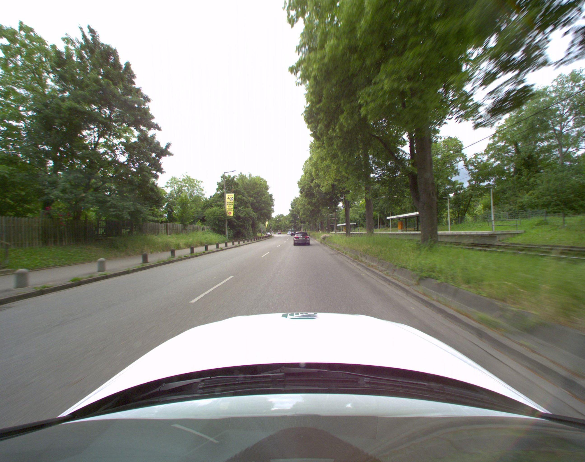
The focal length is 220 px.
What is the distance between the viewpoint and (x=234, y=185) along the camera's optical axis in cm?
4129

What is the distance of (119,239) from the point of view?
1548 cm

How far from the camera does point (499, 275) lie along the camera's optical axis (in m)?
3.71

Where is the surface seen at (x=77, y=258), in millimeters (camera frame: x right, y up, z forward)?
(-11591, -1501, 11557)

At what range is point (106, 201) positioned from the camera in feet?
43.4

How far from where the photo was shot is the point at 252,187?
5434cm

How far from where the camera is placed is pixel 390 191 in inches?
433

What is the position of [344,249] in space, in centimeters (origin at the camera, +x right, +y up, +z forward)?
(324, -134, 1478)

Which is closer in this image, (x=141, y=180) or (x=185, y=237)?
(x=141, y=180)

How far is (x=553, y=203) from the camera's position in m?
22.0

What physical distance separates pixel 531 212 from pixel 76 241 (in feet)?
118

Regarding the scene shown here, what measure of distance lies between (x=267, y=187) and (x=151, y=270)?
172 ft

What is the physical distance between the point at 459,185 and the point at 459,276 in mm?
41440

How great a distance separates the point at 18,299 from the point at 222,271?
5.28 metres

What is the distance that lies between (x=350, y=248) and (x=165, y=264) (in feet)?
34.4

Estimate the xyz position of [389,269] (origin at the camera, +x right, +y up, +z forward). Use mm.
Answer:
(3084, -1288, 7268)

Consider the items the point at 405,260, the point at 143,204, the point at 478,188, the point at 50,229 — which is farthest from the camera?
the point at 478,188

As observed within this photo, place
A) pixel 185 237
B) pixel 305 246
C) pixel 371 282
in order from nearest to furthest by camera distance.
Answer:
pixel 371 282 < pixel 305 246 < pixel 185 237

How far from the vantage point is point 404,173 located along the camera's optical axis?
10878mm

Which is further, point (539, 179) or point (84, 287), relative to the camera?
point (539, 179)

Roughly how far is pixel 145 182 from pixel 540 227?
30.5 metres

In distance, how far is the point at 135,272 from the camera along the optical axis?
9.80 m
